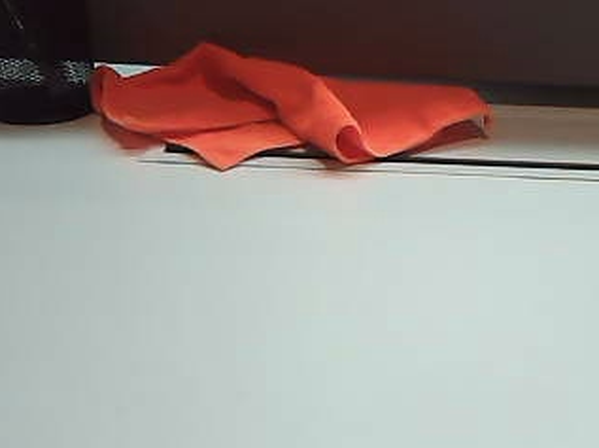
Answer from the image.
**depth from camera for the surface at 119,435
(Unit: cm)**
35.6 centimetres.

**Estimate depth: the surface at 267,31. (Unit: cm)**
70.7 centimetres.

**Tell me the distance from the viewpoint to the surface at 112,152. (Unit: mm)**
630 millimetres.

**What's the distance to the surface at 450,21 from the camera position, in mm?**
682 millimetres.

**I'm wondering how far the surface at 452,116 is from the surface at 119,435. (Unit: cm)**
37.0 centimetres.

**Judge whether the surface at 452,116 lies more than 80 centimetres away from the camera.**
No.

